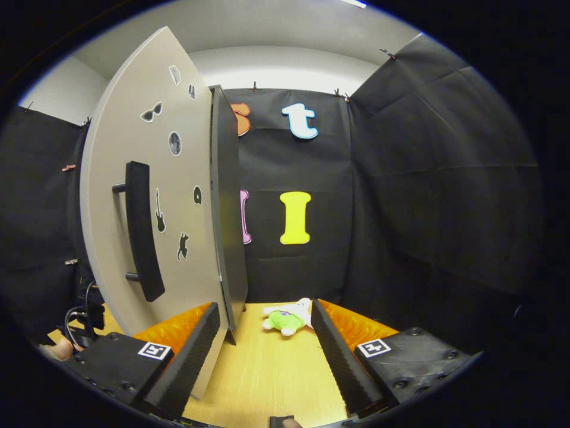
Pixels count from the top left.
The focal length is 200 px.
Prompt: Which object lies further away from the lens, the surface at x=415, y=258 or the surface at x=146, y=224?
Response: the surface at x=415, y=258

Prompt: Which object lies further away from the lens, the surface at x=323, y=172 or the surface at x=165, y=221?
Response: the surface at x=323, y=172

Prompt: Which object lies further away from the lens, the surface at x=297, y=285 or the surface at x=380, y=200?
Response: the surface at x=297, y=285

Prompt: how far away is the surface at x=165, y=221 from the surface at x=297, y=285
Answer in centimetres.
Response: 95.2 centimeters

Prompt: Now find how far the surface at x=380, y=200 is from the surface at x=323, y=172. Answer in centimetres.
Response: 34.3 centimeters

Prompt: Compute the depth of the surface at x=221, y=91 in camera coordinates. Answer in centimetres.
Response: 42.1 centimeters

